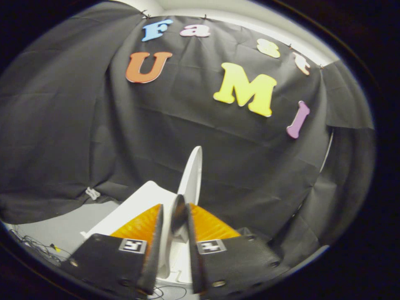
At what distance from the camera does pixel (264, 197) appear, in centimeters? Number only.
95.6
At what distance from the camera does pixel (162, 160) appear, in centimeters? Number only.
98.9
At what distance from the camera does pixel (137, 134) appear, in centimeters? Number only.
95.4
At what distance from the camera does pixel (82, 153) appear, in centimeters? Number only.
86.3
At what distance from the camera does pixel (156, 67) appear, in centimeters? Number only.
77.8
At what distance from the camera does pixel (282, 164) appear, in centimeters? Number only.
88.3
